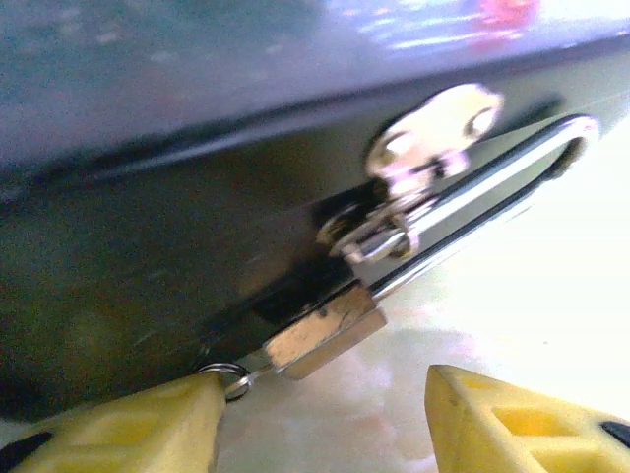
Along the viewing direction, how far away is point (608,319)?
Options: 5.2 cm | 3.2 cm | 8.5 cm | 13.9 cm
13.9 cm
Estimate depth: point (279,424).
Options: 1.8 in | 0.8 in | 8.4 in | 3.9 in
3.9 in
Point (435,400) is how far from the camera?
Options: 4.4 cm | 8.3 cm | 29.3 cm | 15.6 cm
8.3 cm
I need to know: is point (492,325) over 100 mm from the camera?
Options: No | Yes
Yes
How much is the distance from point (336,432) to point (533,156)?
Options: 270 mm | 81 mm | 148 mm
81 mm
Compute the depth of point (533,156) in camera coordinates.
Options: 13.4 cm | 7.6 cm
7.6 cm
